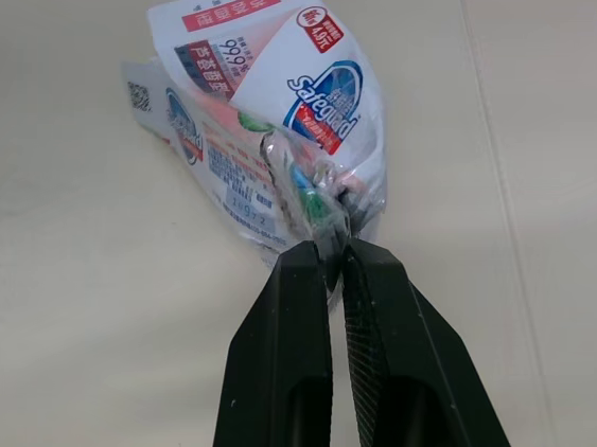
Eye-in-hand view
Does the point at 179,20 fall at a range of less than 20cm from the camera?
yes
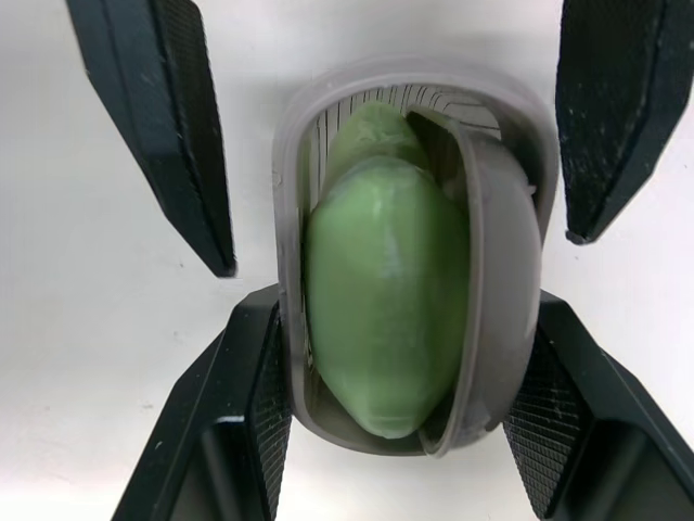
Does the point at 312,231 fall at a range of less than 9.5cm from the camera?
yes
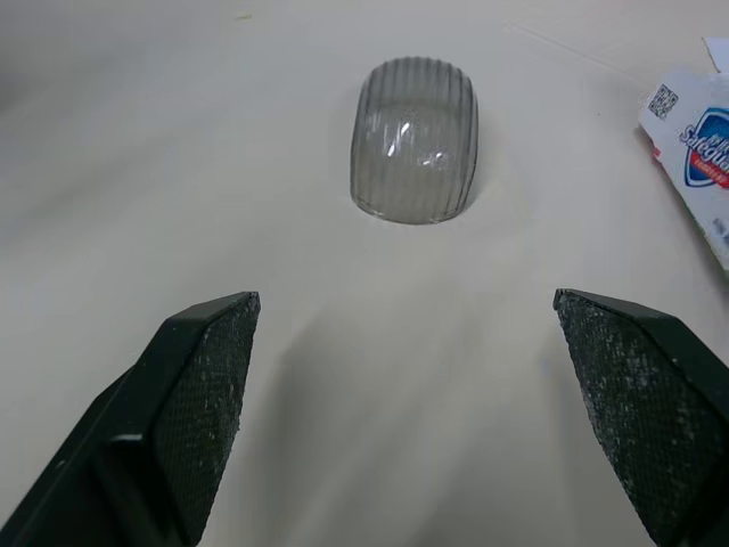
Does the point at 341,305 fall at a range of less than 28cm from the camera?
yes
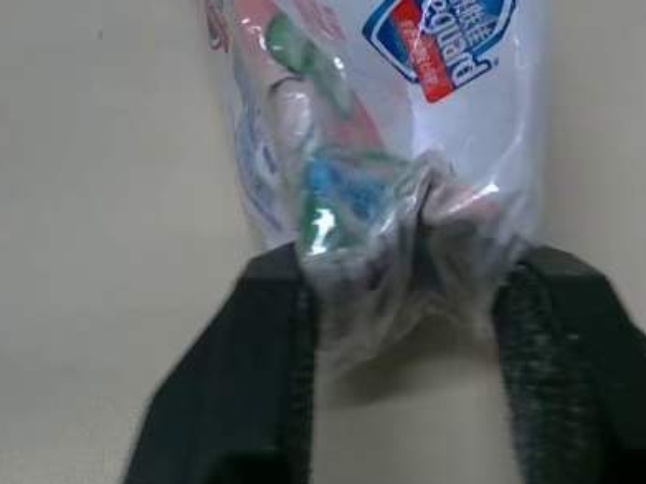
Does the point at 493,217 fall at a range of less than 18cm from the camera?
yes
